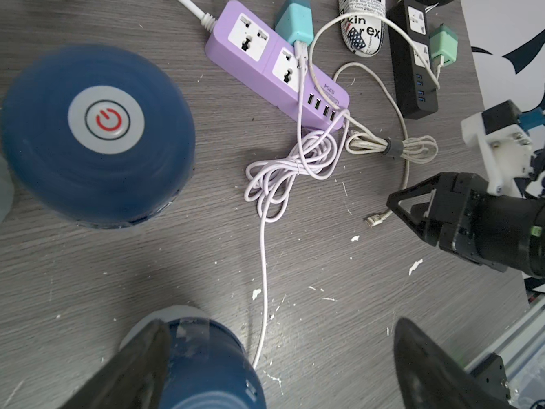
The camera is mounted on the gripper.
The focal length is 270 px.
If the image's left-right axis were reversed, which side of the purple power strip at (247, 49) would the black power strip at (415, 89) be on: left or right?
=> left
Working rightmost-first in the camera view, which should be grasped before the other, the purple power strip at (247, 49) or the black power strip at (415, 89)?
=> the black power strip
